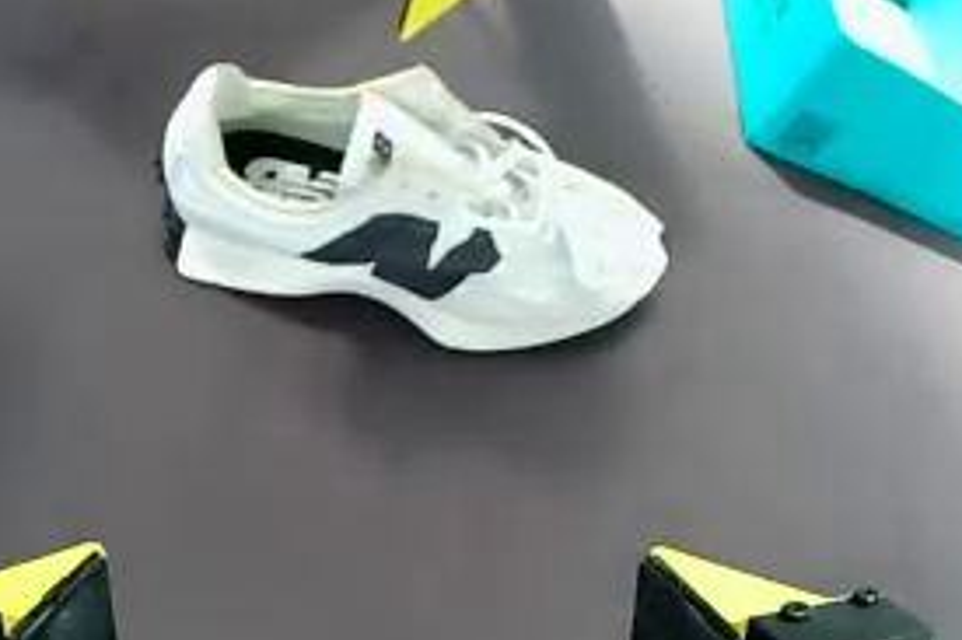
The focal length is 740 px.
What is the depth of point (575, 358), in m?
0.43
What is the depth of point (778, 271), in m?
0.49
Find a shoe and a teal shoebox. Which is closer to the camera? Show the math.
Shoe: pixel (386, 194), depth ≈ 34.2 cm
Teal shoebox: pixel (883, 78), depth ≈ 42.7 cm
Depths: 34.2 < 42.7
Answer: shoe
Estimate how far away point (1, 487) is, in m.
0.34
